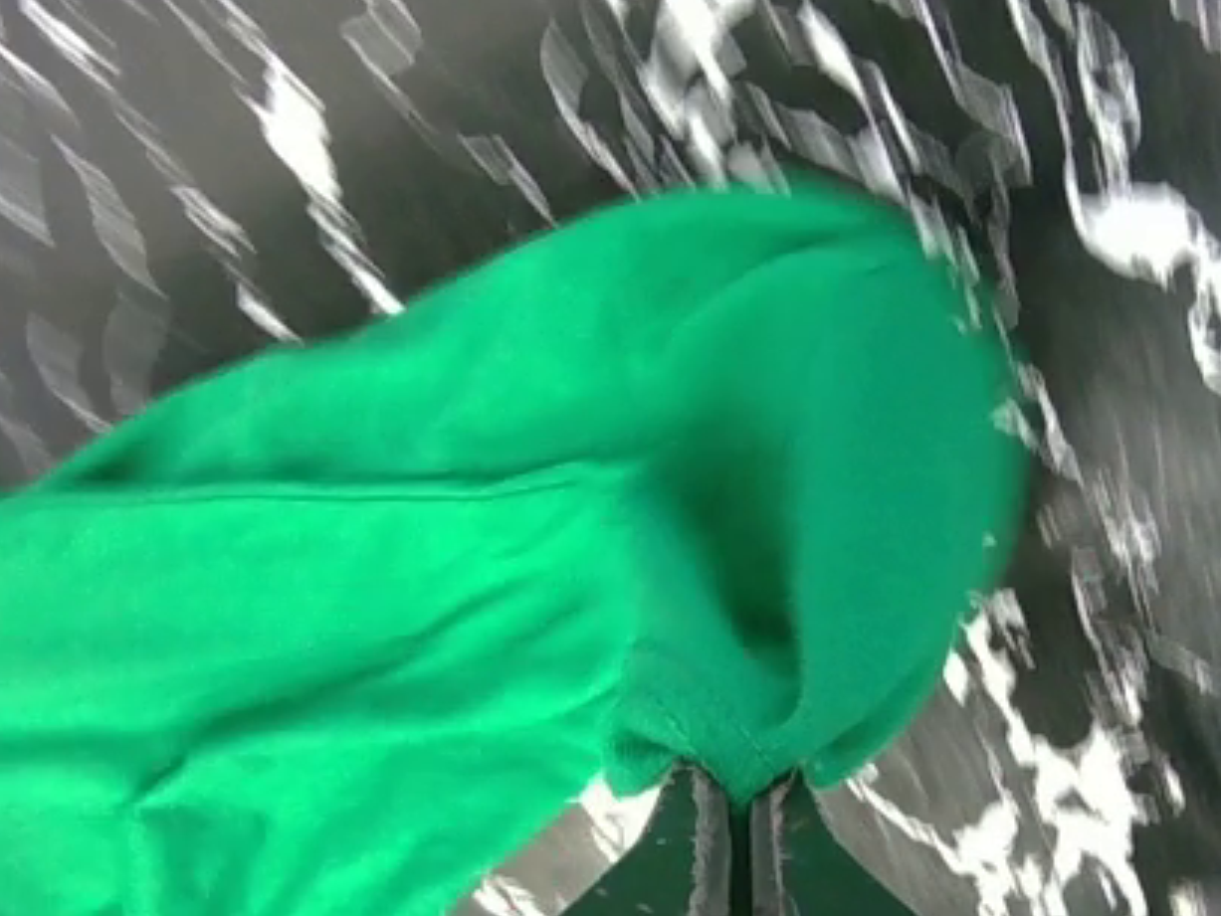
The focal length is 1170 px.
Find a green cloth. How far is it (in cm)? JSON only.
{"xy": [216, 699], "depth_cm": 36.4}
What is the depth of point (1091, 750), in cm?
33.9
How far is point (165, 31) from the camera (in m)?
0.345
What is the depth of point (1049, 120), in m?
0.304
